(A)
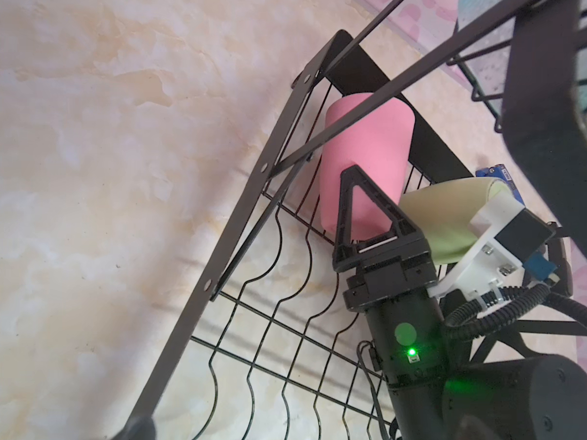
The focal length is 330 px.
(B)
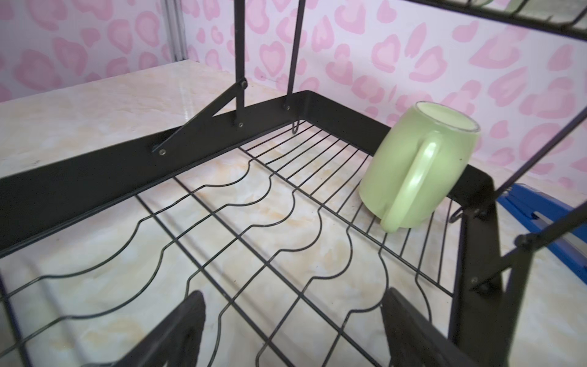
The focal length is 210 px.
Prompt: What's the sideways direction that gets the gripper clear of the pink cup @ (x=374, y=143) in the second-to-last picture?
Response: left

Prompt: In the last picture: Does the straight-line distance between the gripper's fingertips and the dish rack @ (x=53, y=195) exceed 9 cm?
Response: yes

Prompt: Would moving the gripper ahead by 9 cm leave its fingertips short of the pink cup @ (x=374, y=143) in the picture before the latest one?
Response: yes

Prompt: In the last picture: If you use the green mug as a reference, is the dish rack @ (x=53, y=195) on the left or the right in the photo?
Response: left

